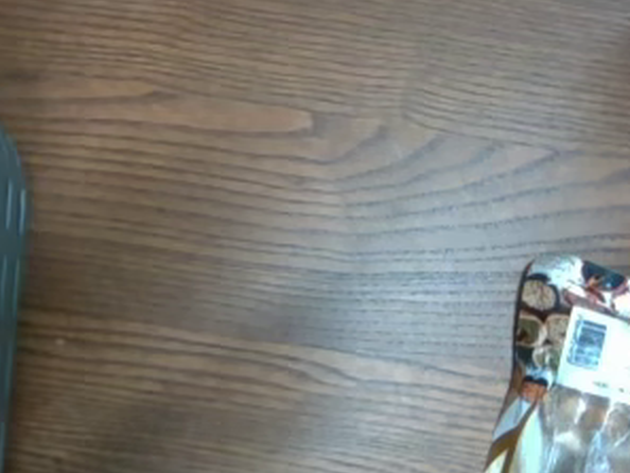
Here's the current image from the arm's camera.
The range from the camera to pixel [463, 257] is 0.364 metres.
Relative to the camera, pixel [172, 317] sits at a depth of 0.350 metres.
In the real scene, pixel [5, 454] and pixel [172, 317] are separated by 0.107 metres, point to point.
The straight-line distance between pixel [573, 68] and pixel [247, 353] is 0.231 metres.
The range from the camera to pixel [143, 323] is 0.349 metres.
